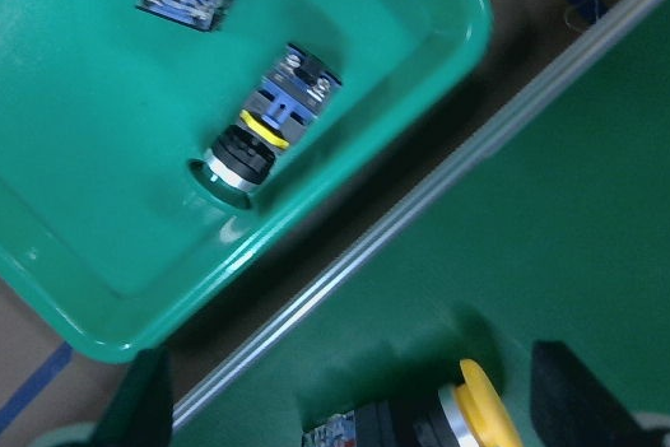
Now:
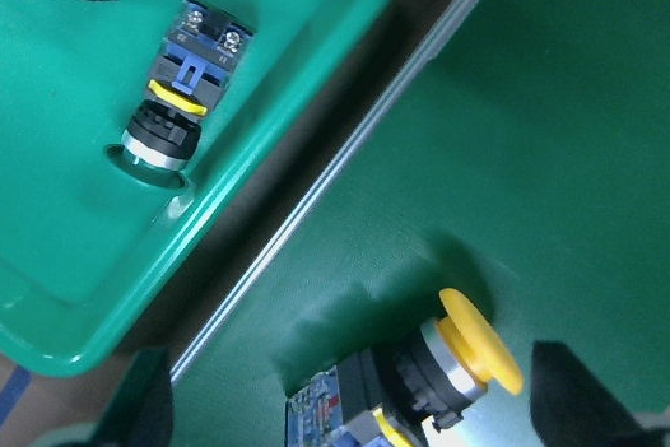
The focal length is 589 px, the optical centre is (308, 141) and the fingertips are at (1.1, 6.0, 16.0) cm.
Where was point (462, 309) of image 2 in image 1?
[479, 381]
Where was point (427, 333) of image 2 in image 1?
[443, 396]
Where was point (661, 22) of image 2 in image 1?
out of view
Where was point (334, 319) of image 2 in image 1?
[358, 368]
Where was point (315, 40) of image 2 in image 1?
[393, 95]
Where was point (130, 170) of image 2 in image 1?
[207, 185]
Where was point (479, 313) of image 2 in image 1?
[492, 386]
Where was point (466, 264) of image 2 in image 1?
[486, 339]
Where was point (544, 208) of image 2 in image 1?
[570, 295]
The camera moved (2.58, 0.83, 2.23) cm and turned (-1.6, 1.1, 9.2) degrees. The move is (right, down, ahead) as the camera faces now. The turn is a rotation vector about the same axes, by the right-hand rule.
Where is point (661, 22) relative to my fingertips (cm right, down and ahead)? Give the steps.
In image 1: out of view, so can't triangulate
Depth: about 18.9 cm
Right of the camera = (x - centre x) * depth / focal length = (661 - 308) * 18.9 / 589 = 11.3 cm
Down from the camera = (y - centre y) * depth / focal length = (22 - 141) * 18.9 / 589 = -3.8 cm
Offset = (right, down, depth) - fingertips = (11.3, -3.8, 18.9) - (1.1, 6.0, 16.0) = (10.2, -9.8, 2.9) cm
Between the fingers? no
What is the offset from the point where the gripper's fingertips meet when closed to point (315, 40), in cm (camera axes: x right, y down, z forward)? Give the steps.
In image 1: (393, 95)
Lens distortion: small
With the camera's turn undone = (393, 95) rotated by (1.6, -1.1, -9.2) degrees = (372, 66)
Parallax in x = 372 - 315 = 57 px
Pixels from centre = 372 - 308 = 64 px
Depth = (focal length * move right - pixels from centre * move ahead) / parallax = (589 * 2.58 - 64 * 2.23) / 57 = (1519.62 - 142.72) / 57 = 1376.9 / 57 = 24.2 cm
Right of the camera = (x - centre x) * depth / focal length = (315 - 308) * 24.2 / 589 = 0.3 cm
Down from the camera = (y - centre y) * depth / focal length = (40 - 141) * 24.2 / 589 = -4.1 cm
Offset = (right, down, depth) - fingertips = (0.3, -4.1, 24.2) - (1.1, 6.0, 16.0) = (-0.8, -10.1, 8.2) cm
Between the fingers? no
